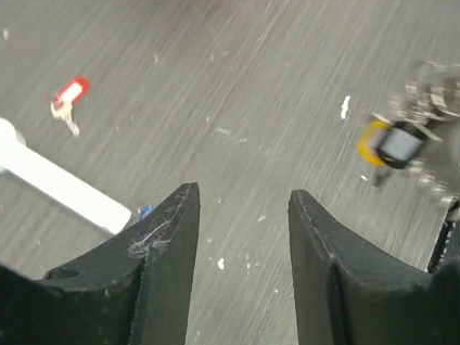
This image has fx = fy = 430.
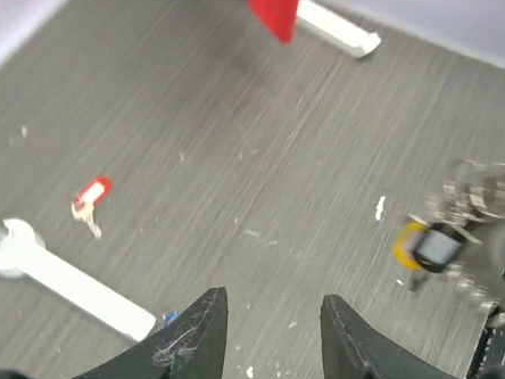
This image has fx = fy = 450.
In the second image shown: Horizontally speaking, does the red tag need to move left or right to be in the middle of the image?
Right

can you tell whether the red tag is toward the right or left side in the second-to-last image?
Left

